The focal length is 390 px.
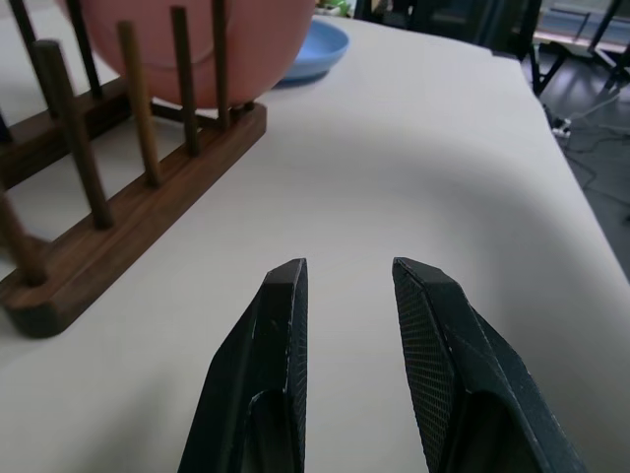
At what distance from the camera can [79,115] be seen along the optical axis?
150 mm

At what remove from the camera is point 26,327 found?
0.155 meters

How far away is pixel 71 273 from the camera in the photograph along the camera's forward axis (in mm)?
162

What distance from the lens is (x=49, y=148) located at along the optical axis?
25.0 centimetres

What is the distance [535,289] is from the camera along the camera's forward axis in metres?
0.216

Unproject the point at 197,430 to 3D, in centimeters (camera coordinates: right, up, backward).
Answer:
(-1.7, -2.8, -5.7)

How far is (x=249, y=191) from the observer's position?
0.821ft

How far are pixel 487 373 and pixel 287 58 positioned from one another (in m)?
0.248

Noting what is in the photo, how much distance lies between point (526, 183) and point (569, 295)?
0.117 m

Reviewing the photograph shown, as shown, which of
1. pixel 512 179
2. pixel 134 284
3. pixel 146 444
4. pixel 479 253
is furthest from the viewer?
pixel 512 179

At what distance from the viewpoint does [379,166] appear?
0.292 meters

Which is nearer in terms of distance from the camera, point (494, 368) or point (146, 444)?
point (494, 368)

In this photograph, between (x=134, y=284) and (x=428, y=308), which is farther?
(x=134, y=284)

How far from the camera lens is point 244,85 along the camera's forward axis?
0.259 m

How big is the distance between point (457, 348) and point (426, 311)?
0.033 feet

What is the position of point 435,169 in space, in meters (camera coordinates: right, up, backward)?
(0.093, 0.053, -0.299)

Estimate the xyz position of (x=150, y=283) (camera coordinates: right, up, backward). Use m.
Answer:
(-0.080, -0.022, -0.186)

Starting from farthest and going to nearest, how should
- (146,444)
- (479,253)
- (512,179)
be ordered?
(512,179) → (479,253) → (146,444)

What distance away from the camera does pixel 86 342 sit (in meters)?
0.159

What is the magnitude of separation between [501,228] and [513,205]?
3.4 centimetres

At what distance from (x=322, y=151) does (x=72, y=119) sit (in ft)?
0.596

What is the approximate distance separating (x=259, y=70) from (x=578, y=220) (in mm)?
247

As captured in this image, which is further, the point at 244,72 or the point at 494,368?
the point at 244,72
